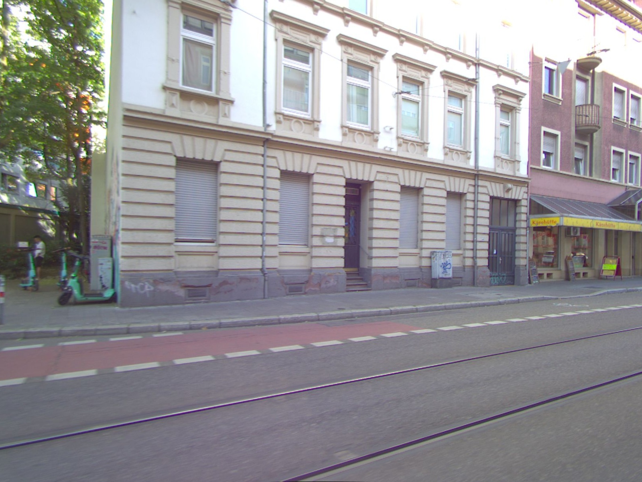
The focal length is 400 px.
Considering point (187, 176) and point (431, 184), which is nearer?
point (187, 176)

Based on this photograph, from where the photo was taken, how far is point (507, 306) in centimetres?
1052

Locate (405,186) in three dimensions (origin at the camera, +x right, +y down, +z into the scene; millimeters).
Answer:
(3020, -1854, 14176)

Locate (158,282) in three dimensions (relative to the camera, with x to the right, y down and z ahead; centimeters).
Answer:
(-395, 96, 956)

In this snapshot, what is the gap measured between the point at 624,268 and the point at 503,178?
12.0 metres

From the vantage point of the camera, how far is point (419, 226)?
14300 millimetres

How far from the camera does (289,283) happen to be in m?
11.5

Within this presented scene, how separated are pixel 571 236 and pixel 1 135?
27152mm

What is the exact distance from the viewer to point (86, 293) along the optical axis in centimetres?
950

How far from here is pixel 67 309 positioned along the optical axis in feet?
28.1

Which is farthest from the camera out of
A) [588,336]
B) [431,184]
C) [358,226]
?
[431,184]

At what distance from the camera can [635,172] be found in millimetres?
22559

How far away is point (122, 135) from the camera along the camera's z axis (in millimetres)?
9272

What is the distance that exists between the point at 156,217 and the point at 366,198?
668cm

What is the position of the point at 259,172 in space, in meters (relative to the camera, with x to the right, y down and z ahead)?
(-1.71, -1.82, 10.91)

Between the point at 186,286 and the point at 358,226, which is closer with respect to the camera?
the point at 186,286

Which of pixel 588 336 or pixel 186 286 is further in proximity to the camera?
pixel 186 286

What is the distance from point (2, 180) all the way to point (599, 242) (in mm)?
37712

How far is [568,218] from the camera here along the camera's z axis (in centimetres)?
1626

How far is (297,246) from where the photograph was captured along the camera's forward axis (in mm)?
11832

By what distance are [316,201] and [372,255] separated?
106 inches

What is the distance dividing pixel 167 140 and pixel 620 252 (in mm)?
24605

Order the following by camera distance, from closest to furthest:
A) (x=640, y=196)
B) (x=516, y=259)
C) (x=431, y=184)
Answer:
1. (x=431, y=184)
2. (x=516, y=259)
3. (x=640, y=196)
